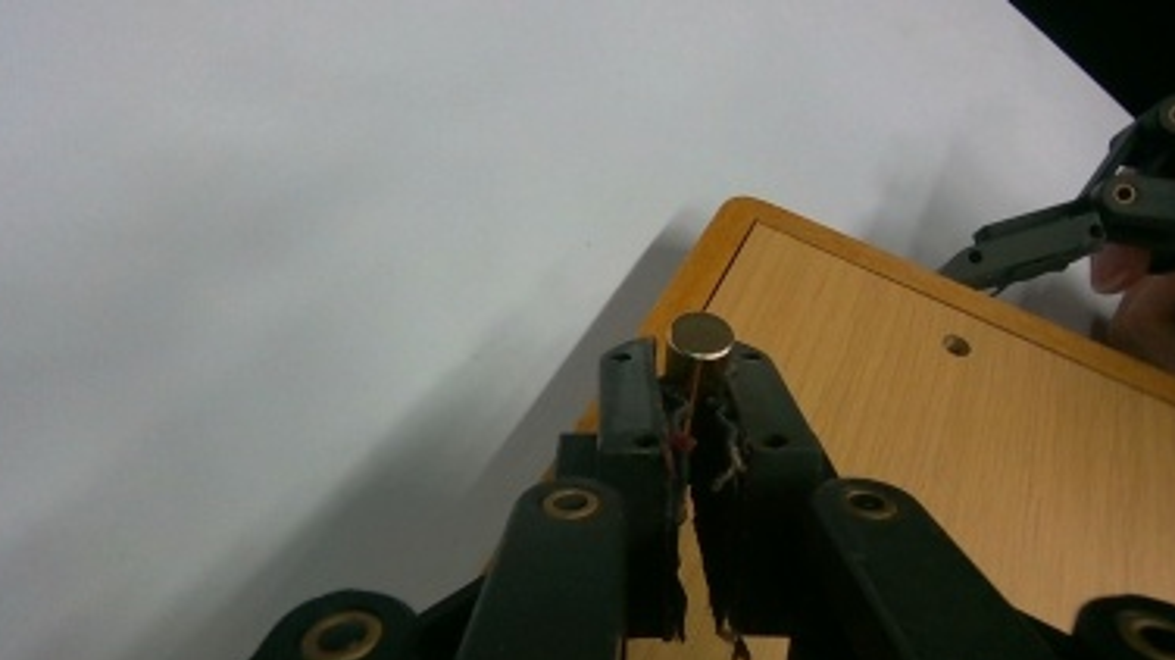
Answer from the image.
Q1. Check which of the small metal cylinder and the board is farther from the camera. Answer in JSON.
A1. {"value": "board"}

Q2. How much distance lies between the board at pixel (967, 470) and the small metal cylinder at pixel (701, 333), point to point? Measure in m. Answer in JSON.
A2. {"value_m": 0.061}

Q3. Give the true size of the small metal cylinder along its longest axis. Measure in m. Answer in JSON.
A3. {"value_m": 0.011}

